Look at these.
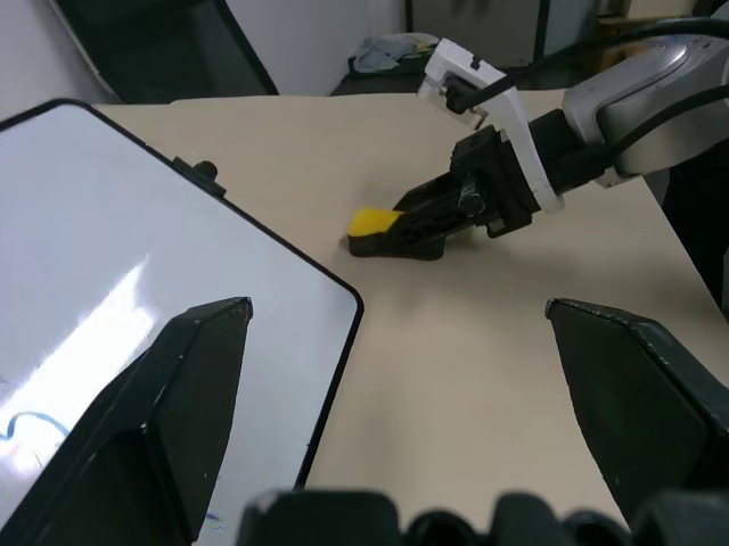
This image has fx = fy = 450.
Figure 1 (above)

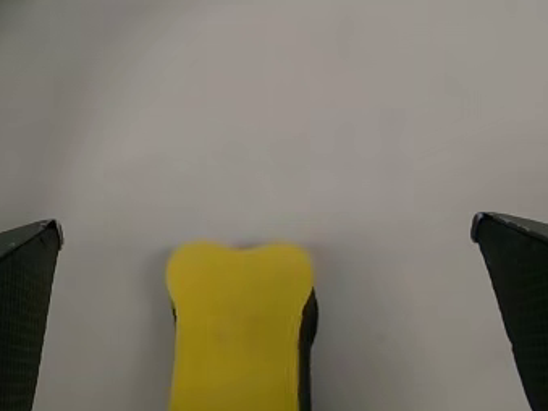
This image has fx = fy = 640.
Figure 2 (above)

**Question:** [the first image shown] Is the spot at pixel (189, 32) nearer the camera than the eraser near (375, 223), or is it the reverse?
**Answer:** eraser near (375, 223)

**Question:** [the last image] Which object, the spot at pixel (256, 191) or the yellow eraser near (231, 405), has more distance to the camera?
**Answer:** spot at pixel (256, 191)

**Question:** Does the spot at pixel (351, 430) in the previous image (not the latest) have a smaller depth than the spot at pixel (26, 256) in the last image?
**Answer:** no

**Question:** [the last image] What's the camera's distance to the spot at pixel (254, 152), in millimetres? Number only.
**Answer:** 189

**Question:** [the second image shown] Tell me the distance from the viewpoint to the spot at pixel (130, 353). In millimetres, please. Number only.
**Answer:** 169

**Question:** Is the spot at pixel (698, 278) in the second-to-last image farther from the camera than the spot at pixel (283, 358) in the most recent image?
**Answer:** yes

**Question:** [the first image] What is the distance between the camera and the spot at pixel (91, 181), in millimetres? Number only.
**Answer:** 224

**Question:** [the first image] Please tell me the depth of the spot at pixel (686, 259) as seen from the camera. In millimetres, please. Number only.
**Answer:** 309

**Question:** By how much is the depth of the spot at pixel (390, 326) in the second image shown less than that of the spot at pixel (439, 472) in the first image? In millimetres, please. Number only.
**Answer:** 30

